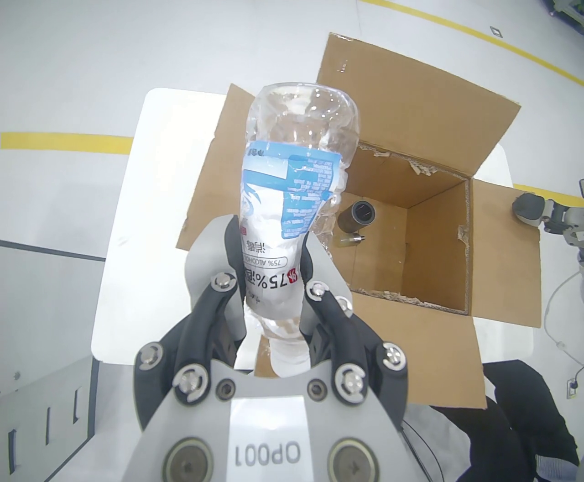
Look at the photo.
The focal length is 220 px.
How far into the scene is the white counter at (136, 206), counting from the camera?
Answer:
0.437m
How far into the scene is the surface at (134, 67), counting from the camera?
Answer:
1.173m
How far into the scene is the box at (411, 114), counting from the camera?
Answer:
0.308m
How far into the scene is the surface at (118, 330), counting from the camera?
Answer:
0.387m
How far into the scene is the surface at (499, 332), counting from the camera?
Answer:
0.480m
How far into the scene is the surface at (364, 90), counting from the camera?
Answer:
0.296m
